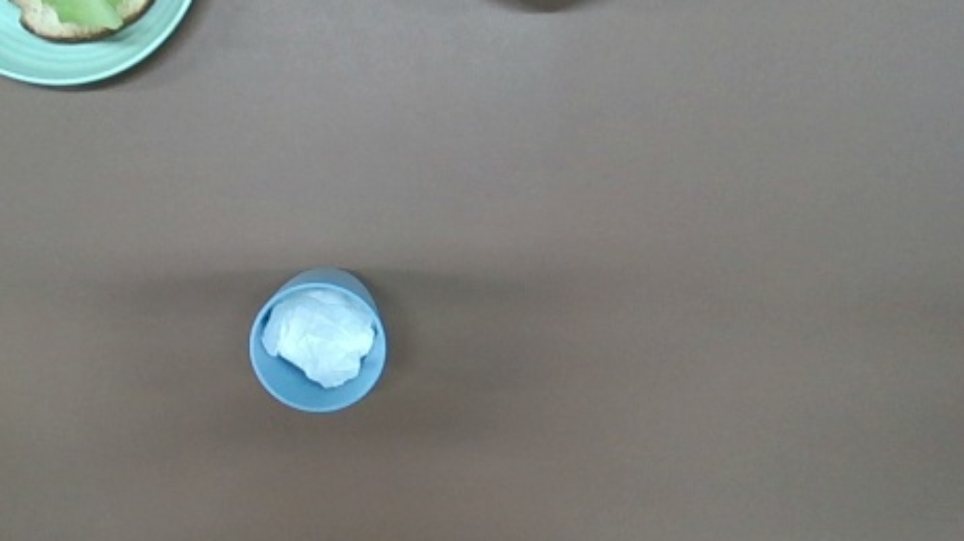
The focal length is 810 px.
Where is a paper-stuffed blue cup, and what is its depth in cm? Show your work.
Pixel: (317, 336)
Edges: (250, 340), (386, 340)
Span in pixels = 386 - 250 = 136 px
Physical span ≈ 8.4 cm
Distance = focal length · physical span / span in pixels = 810 · 8.4 / 136 = 50.0 cm
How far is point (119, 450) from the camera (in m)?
0.597
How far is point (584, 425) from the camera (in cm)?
59.2
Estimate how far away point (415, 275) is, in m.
0.565
